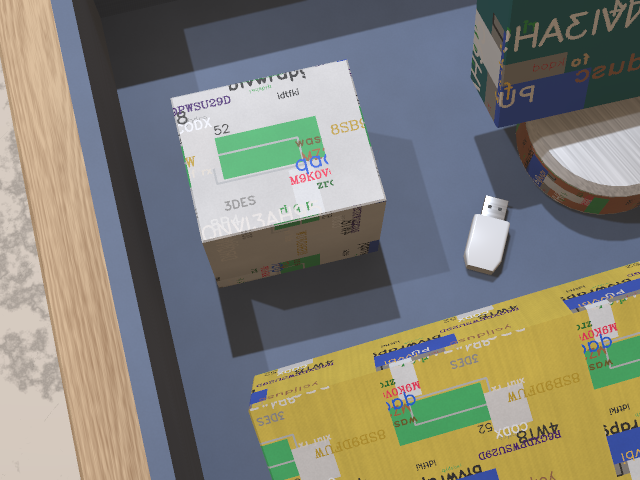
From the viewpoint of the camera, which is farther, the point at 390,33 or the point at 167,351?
the point at 390,33

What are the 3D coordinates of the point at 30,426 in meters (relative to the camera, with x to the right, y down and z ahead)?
(-0.322, 0.207, 1.156)

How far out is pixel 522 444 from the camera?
410 millimetres

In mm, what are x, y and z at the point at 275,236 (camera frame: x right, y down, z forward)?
(-20, -2, 470)

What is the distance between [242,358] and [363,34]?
190 mm

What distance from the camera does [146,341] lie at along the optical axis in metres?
0.404

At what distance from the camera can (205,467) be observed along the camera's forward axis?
0.502 metres

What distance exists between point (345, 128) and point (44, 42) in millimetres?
203

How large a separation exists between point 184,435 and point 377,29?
0.817ft

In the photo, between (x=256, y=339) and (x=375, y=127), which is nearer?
(x=256, y=339)

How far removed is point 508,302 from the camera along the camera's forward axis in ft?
1.423

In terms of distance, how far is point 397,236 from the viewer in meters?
0.536

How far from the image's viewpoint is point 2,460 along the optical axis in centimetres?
114.5

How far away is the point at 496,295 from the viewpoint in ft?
1.729

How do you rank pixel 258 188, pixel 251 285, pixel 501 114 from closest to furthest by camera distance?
pixel 258 188
pixel 501 114
pixel 251 285

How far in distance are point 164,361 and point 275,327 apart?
0.083 meters

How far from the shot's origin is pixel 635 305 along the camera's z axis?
398 millimetres
